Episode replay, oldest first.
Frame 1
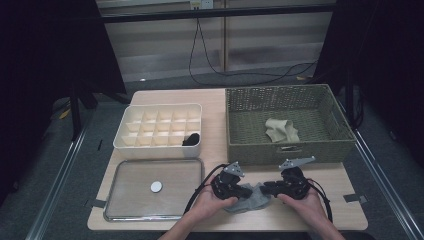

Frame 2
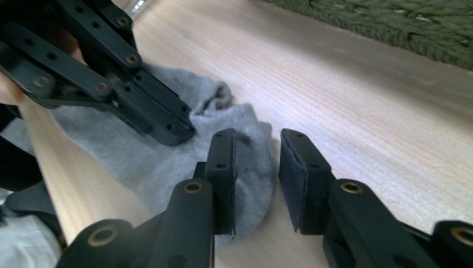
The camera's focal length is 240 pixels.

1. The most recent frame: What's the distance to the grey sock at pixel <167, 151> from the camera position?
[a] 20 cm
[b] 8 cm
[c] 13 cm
[c]
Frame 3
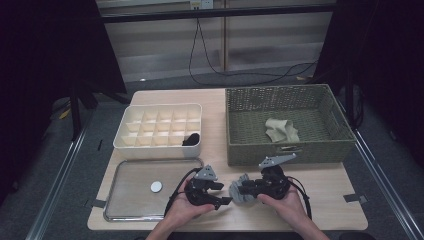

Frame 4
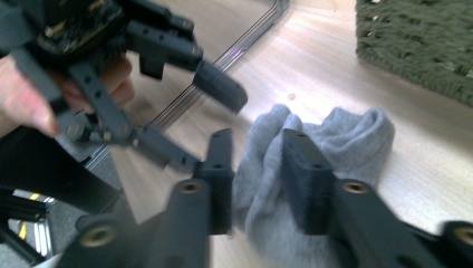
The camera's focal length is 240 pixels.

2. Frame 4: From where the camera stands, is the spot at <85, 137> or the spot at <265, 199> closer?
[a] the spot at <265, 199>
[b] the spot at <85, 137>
[a]
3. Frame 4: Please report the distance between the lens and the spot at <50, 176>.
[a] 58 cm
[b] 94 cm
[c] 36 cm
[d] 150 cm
[c]
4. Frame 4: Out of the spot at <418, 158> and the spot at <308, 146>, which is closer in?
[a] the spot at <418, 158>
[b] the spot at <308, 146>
[b]
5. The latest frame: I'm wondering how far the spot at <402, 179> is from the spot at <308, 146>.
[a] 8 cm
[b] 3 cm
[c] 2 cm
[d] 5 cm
[a]
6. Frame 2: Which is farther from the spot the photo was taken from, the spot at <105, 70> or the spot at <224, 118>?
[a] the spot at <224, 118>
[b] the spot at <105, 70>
[b]
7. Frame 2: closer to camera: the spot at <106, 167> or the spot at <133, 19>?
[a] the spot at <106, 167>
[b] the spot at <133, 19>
[a]
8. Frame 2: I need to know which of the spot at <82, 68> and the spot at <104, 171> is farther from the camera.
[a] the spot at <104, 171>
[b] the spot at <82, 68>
[a]
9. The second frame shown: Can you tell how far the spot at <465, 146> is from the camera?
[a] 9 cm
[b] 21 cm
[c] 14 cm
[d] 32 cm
[a]
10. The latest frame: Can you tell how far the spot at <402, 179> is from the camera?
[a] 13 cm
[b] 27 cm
[a]
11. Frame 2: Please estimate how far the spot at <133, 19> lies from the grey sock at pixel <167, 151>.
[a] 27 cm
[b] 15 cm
[b]
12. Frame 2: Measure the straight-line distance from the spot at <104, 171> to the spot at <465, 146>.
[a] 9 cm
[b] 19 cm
[b]
